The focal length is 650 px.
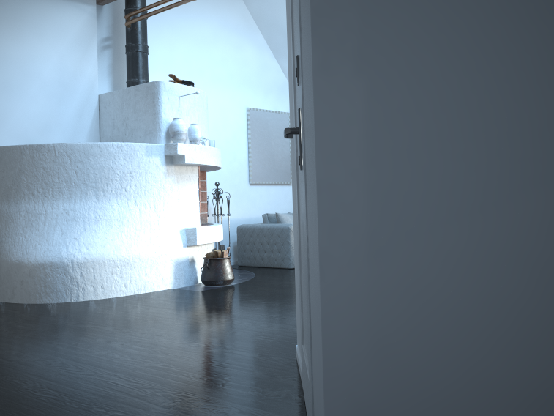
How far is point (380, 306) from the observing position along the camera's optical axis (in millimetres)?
1459

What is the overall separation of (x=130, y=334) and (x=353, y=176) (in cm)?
346

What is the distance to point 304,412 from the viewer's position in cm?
272

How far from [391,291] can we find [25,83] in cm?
686

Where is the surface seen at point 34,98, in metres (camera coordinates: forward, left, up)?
(7.43, 2.75, 1.25)

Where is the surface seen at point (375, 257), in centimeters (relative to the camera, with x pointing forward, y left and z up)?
(146, -22, -11)

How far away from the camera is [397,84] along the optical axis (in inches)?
55.6

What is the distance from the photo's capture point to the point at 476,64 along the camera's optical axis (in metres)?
1.28

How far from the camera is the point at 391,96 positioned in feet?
4.67

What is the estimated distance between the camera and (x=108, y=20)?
835 cm

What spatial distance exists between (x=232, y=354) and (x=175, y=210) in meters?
3.66

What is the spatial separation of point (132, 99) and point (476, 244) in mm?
6733

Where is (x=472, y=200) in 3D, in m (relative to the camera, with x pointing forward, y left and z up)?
(1.30, -0.39, 0.02)

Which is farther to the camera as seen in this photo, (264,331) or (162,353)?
(264,331)

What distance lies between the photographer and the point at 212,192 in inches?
377

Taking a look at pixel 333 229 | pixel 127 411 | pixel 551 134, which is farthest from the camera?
pixel 127 411

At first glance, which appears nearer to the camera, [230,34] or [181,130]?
[181,130]

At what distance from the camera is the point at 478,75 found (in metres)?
1.28

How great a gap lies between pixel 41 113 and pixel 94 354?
4.31 m

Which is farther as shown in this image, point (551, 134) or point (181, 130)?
point (181, 130)

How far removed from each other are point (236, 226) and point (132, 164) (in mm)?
3142

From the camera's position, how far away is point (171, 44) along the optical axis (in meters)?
9.08

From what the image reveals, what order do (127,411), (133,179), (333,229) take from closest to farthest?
(333,229), (127,411), (133,179)
